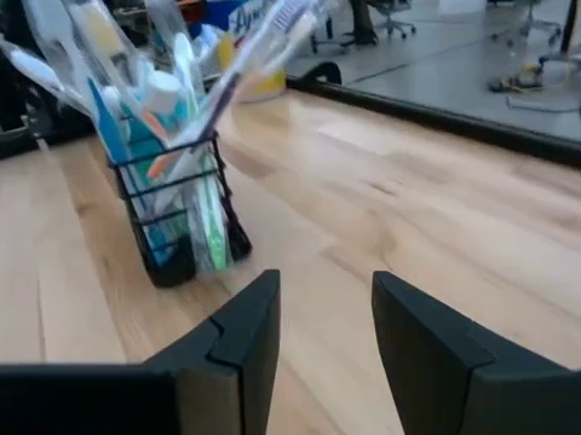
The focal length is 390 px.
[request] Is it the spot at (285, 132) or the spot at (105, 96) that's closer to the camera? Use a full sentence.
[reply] The nearer to the camera, of the spot at (285, 132) and the spot at (105, 96), is the spot at (105, 96).
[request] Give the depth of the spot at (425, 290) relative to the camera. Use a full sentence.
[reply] From the look of it, the spot at (425, 290) is 26.0 cm from the camera.
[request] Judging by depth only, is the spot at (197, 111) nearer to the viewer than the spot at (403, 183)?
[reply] Yes.
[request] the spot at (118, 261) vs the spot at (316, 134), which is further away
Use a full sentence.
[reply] In terms of distance to the camera, between the spot at (118, 261) and the spot at (316, 134) the larger belongs to the spot at (316, 134).
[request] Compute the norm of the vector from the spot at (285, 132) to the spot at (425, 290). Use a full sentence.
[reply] The distance from the spot at (285, 132) to the spot at (425, 290) is 34.0 cm.
